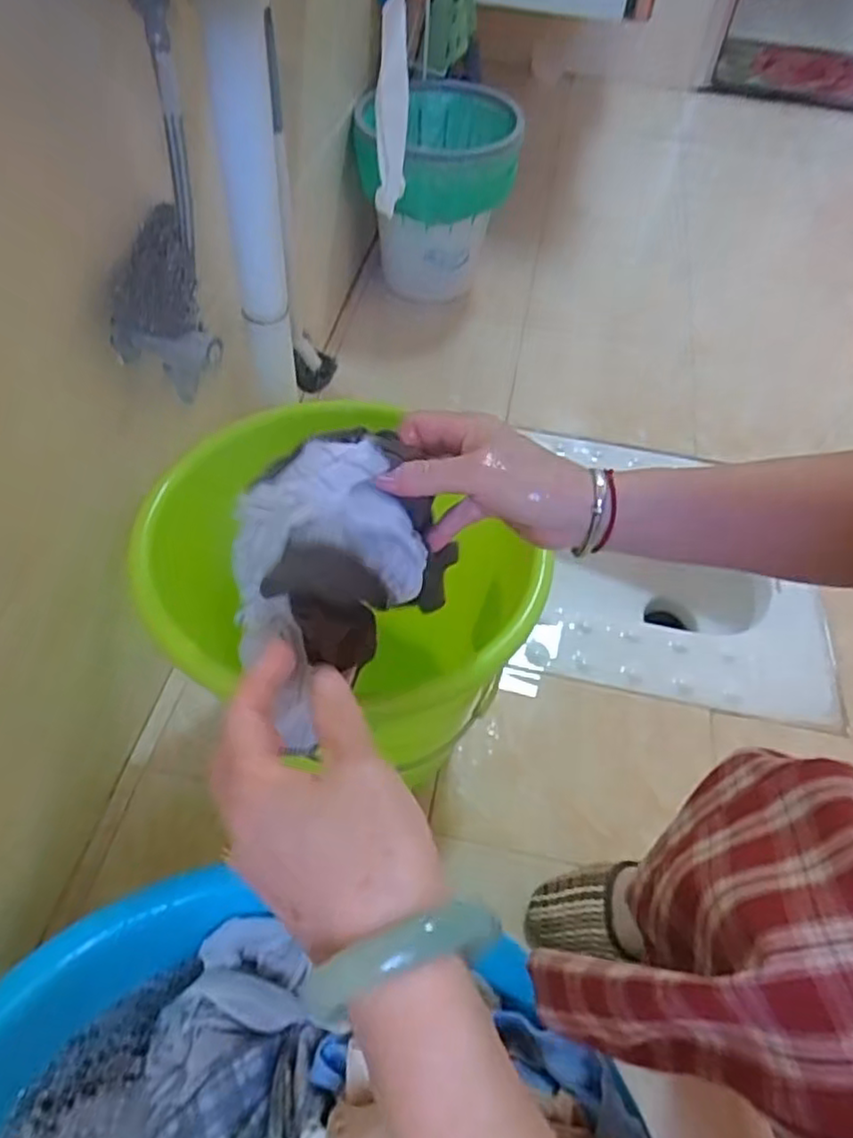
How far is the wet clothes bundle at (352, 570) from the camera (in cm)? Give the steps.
Edges: (313, 438), (311, 756)
Physical size ≈ 18.9 cm
Apparent size = sqrt((313 - 311)^2 + (756 - 438)^2) = 318 px
Focal length ≈ 690 px
Distance = focal length * physical size / apparent size = 690 * 18.9 / 318 = 41.0 cm
